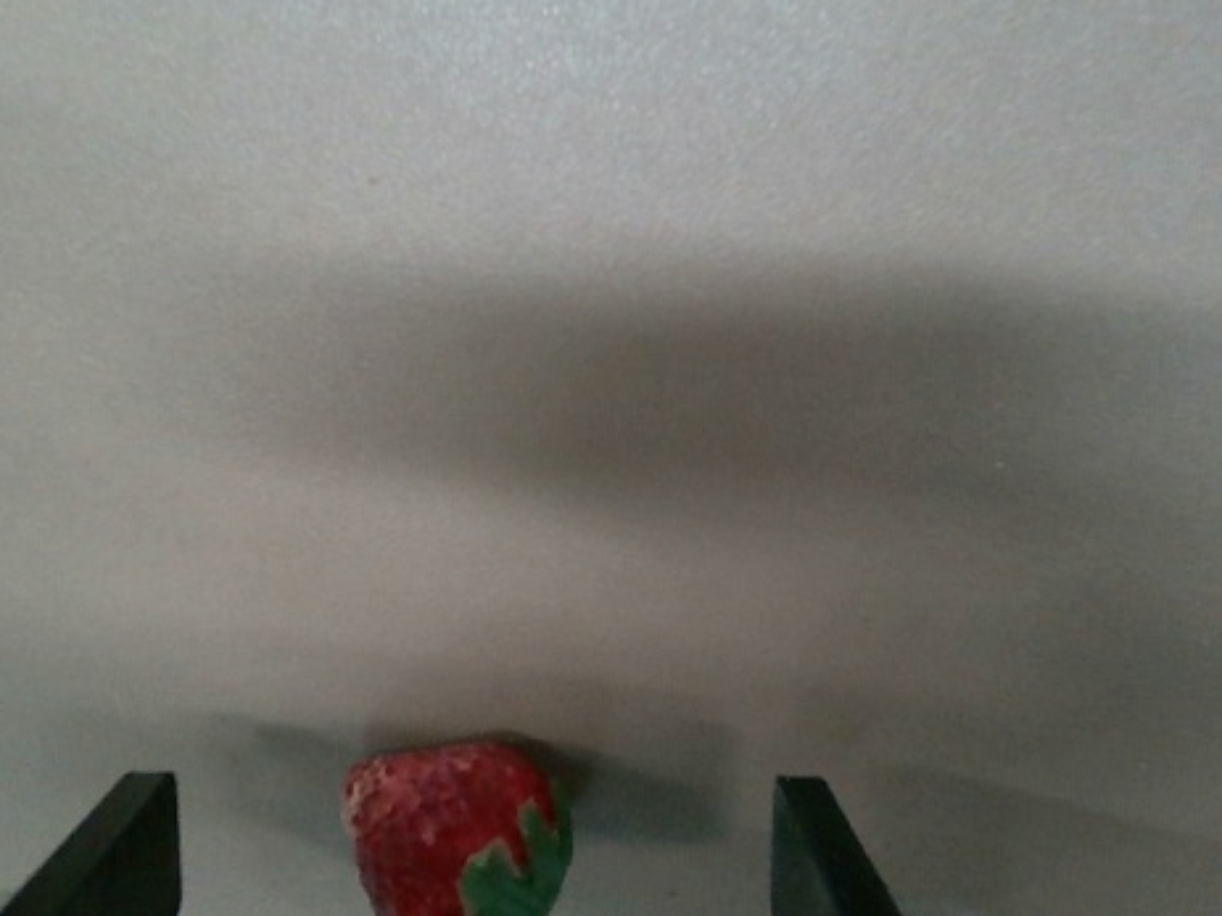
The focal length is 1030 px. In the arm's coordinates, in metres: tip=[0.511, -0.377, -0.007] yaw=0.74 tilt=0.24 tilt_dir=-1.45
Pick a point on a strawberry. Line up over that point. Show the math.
Strawberry: at (460, 824)
Going straight down, the gripper lands at: (477, 799)
Gap right in the image ≈ 0.002 m
Gap up in the image ≈ 0.010 m, after correcting for the viewing angle (in raw pixels, the point is below the landing spot)
Image right, in the arm's axes = (cos(yaw), sin(yaw)) = (cos(0.74), sin(0.74)) = (0.738, 0.674)
Image up, in the arm's axes = (-sin(yaw), cos(yaw)) = (-0.674, 0.738)
Move = gap right · image right + gap up · image up = 0.002 · (0.738, 0.674) + 0.010 · (-0.674, 0.738) = (-0.005, 0.009) m
Goal = tip + move = (0.511, -0.377) + (-0.005, 0.009) = (0.506, -0.368) m
Length of the move = √((-0.005)² + 0.009²) = 0.010 m
Lined up before the move (within 0.02 m)? 0.010 < 0.02, so yes
